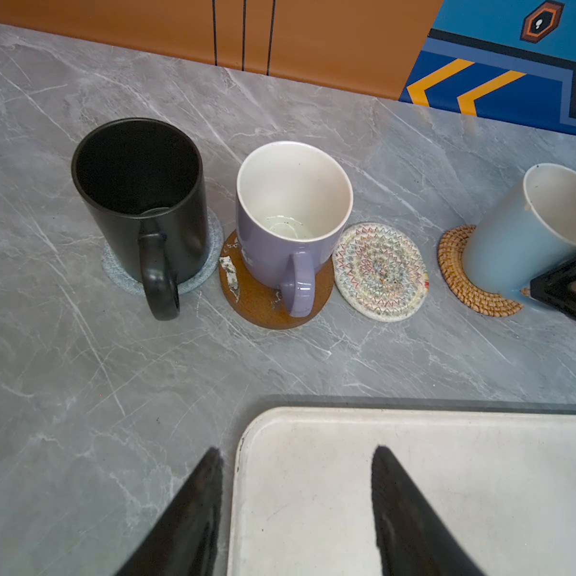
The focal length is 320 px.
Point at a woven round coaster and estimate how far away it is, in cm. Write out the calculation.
Position in the image: (382, 277)
Edge pixels: (375, 222), (386, 321)
Apparent size = √((386 - 375)² + (321 - 222)²) = 100 px
True size ≈ 10.6 cm
Distance = focal length × true size / apparent size = 320 × 10.6 / 100 = 33.9 cm
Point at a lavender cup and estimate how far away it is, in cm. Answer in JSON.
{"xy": [292, 183], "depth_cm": 28.4}
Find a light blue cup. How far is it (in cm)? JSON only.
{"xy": [513, 231], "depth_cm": 27.5}
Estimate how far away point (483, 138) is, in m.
0.47
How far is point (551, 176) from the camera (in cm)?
29.0
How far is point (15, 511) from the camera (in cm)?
20.9
